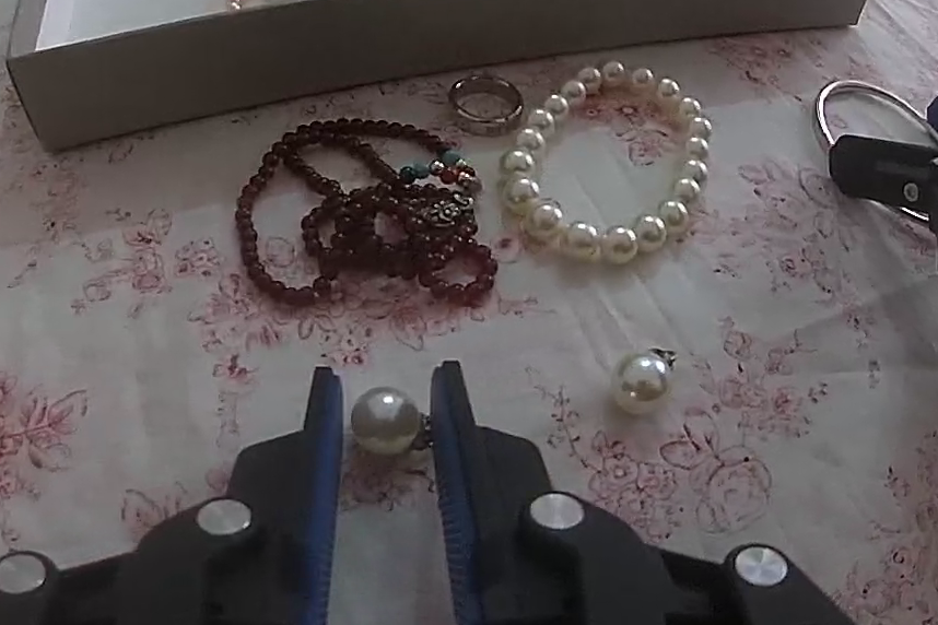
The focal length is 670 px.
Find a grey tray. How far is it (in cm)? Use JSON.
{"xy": [442, 24], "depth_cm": 18.5}
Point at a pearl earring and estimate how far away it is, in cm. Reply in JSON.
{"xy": [383, 421], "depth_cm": 12.3}
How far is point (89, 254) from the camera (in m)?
0.158
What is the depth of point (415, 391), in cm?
13.5
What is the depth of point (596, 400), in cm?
13.3
